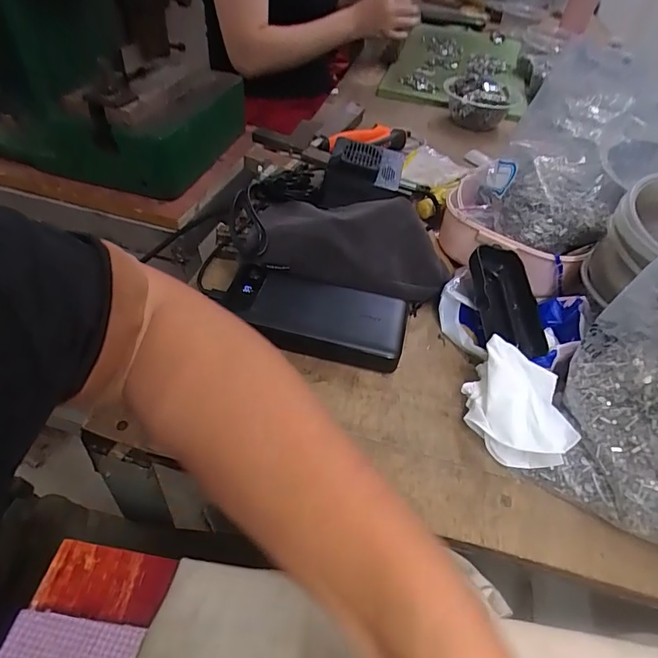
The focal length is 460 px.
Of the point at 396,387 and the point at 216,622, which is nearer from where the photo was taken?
the point at 216,622

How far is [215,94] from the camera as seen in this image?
0.655 m

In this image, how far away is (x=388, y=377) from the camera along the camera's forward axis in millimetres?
375

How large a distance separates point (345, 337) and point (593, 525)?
214 millimetres

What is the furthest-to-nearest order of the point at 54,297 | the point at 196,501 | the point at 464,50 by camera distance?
the point at 464,50
the point at 196,501
the point at 54,297

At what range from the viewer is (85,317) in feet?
0.633

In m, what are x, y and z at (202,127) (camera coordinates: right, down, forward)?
(-0.173, -0.276, 0.625)

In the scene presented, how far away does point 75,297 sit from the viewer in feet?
0.638

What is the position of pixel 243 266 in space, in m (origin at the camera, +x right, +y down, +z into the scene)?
(-0.076, -0.056, 0.405)

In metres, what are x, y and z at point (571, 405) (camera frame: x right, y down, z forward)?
(0.174, 0.055, 0.328)

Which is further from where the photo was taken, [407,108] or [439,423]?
[407,108]

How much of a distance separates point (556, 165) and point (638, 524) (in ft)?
0.989

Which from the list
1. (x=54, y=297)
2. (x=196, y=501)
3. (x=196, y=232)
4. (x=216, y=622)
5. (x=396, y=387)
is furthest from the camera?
(x=196, y=232)

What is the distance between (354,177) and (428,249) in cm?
11.0

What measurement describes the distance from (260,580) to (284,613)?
0.027m

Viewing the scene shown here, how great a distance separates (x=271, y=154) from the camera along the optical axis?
584mm

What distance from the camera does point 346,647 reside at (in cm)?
26.1

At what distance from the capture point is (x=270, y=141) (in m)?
0.637

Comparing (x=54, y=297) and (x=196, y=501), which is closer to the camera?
(x=54, y=297)

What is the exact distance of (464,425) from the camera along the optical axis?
1.142 ft

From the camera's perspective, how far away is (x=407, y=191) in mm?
518

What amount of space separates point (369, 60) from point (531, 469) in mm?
1028

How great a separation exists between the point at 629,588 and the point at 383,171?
39.8cm
